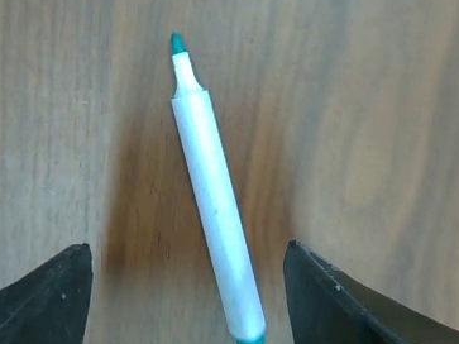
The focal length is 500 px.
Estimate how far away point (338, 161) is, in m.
0.17
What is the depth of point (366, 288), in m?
0.10
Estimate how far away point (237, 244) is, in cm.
17.2
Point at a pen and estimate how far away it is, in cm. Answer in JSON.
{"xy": [194, 110], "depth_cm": 16.3}
